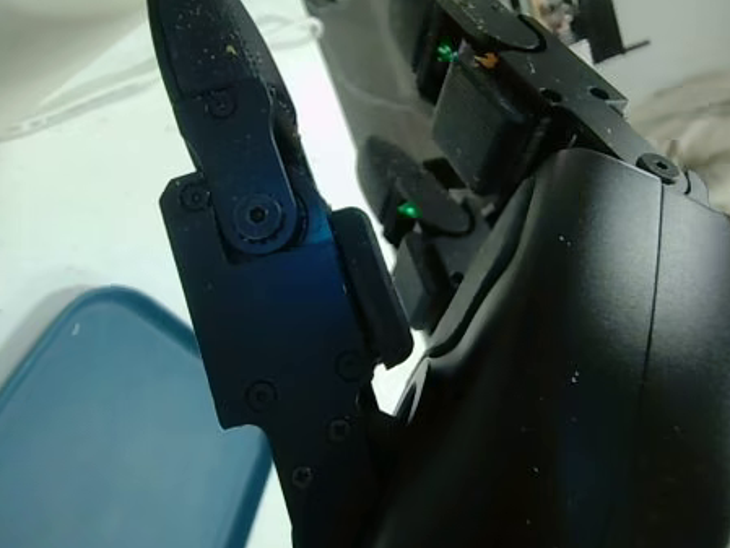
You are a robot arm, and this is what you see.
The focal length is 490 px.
How far back from the lens is the spot at pixel (202, 86)?
Answer:
0.080 m.
How far off is the spot at pixel (49, 121) from whoever took this picture?
Answer:
0.277 m.
0.12 m — is the spot at pixel (109, 412) closer than that to the camera? Write 1 for yes and 0 for no.
Answer:
0
Say which is nearer to the lens: the spot at pixel (33, 293) or the spot at pixel (114, 0).
Answer:
The spot at pixel (114, 0).
Between the spot at pixel (659, 382) and the spot at pixel (160, 142), which is at greater depth?
Answer:
The spot at pixel (160, 142).
distance the spot at pixel (114, 0) and the spot at pixel (109, 412)
Answer:
0.210 m.
What's the 3D distance the spot at pixel (659, 382) to the spot at pixel (202, 86)?
Answer:
0.082 m.
